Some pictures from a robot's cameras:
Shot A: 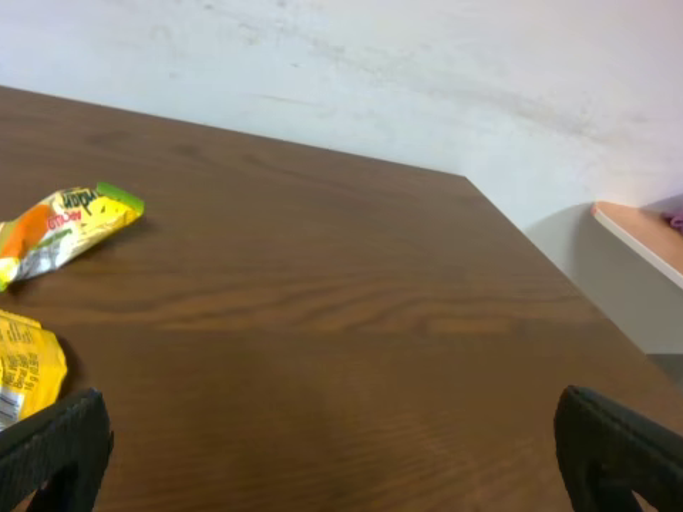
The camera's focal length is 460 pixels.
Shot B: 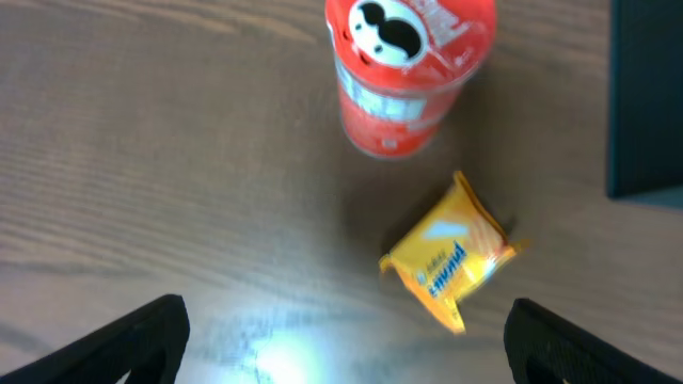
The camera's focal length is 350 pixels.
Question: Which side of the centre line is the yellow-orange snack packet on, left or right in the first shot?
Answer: left

